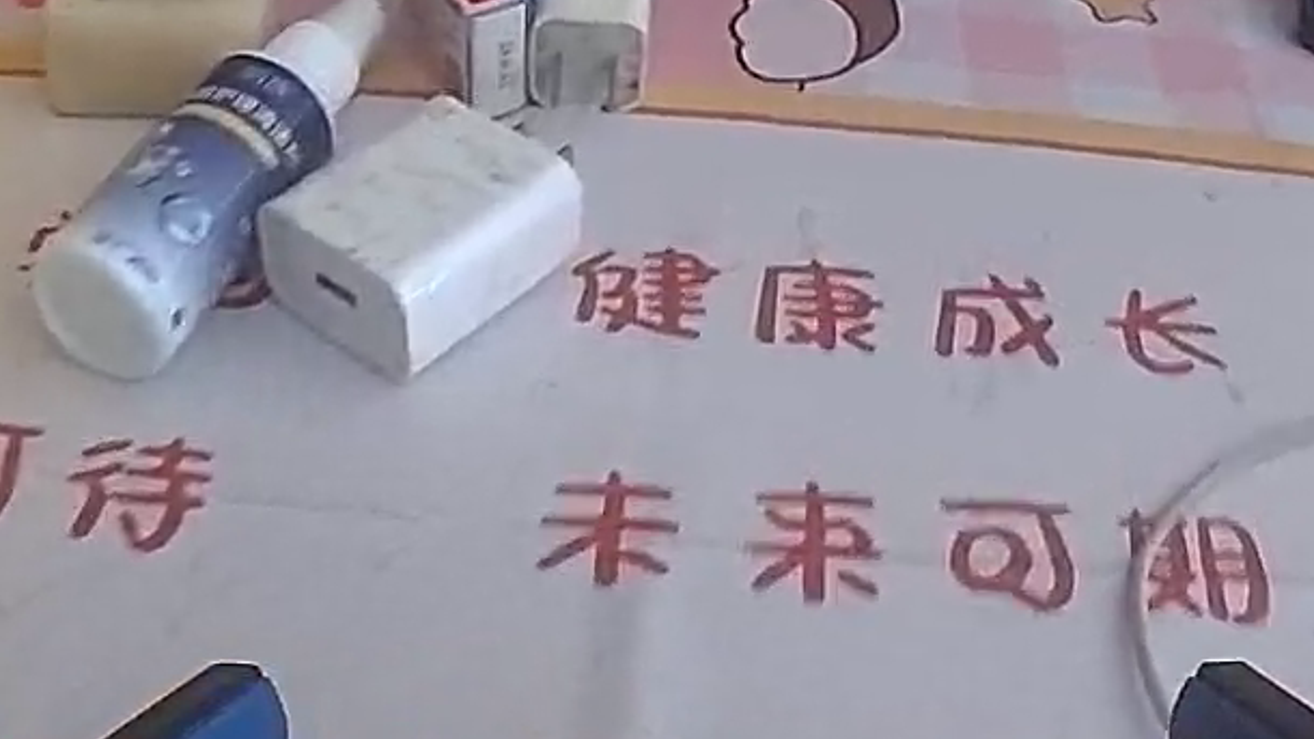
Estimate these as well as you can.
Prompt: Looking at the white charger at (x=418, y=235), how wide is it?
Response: ~5.9cm

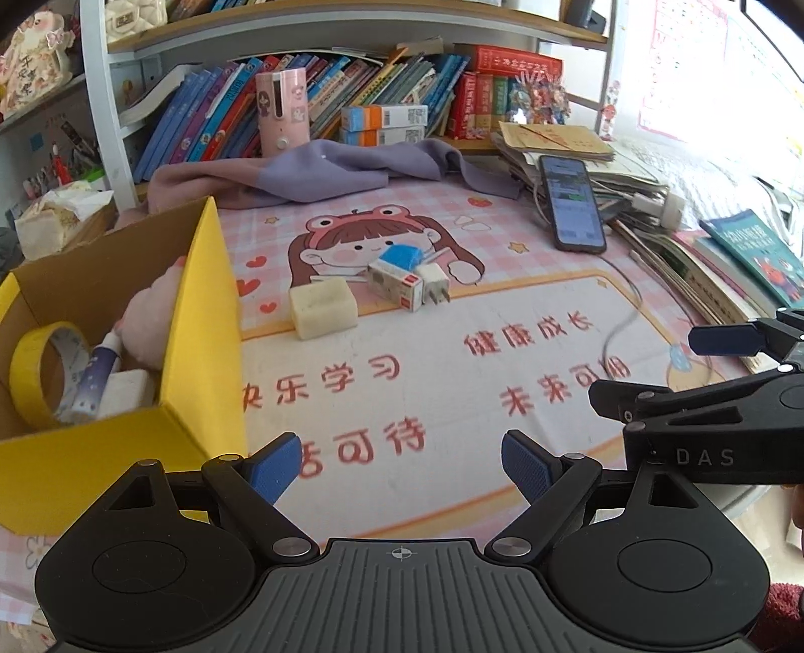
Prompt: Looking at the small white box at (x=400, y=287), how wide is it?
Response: ~3.1cm

